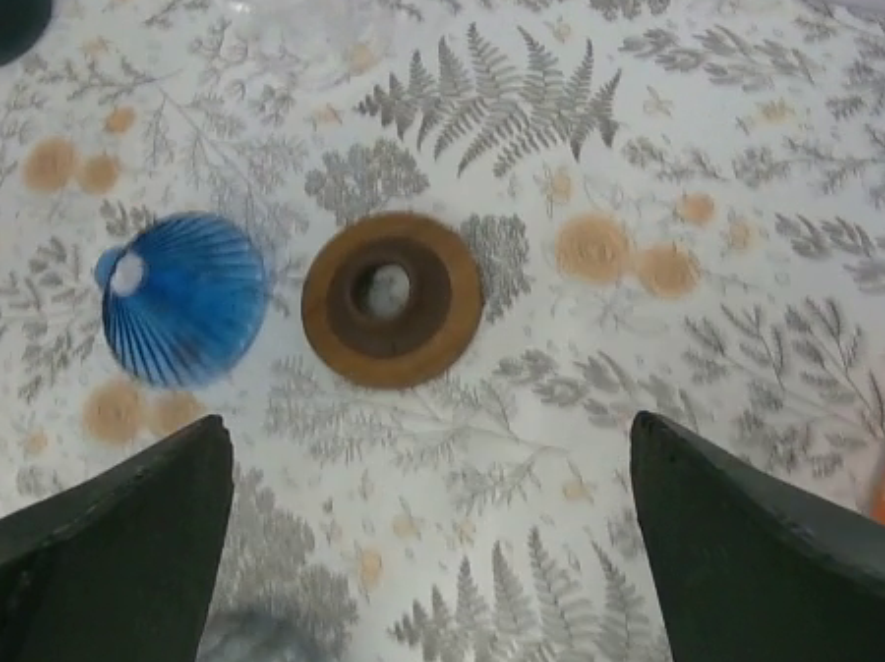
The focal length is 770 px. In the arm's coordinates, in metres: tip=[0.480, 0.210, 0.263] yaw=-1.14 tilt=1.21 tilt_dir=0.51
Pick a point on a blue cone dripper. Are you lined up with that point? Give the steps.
Blue cone dripper: at (185, 287)
Where the gripper would land, going straight down: (540, 534)
Gap right in the picture ~ -0.180 m
Gap up in the picture ~ 0.129 m
Picture right, in the arm's axes = (cos(yaw), sin(yaw)) = (cos(-1.14), sin(-1.14)) = (0.418, -0.909)
Picture up, in the arm's axes = (-sin(yaw), cos(yaw)) = (0.909, 0.418)
Move = gap right * picture right + gap up * picture up = -0.180 * (0.418, -0.909) + 0.129 * (0.909, 0.418) = (0.042, 0.218) m
Goal = tip + move = (0.480, 0.210) + (0.042, 0.218) = (0.522, 0.428) m
Length of the move = sqrt(0.042**2 + 0.218**2) = 0.222 m
Lined up (within 0.02 m)? 0.222 >= 0.02, so no
